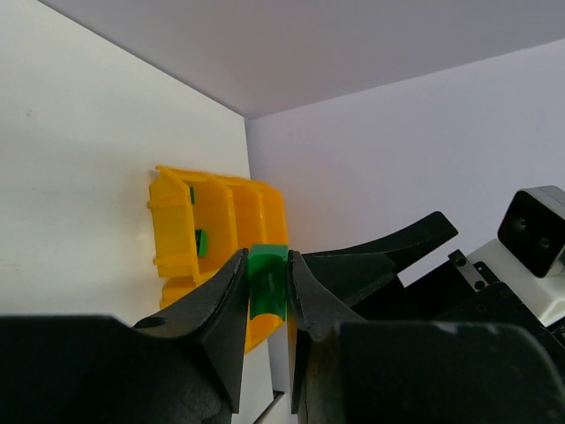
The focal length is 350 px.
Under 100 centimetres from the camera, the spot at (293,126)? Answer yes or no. Yes
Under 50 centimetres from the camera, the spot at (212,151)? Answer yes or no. No
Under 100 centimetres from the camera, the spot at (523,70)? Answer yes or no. Yes
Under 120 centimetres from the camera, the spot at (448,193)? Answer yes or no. Yes
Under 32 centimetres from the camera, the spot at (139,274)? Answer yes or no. No
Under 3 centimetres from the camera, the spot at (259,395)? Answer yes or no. No
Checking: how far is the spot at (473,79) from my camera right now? 71.2 centimetres
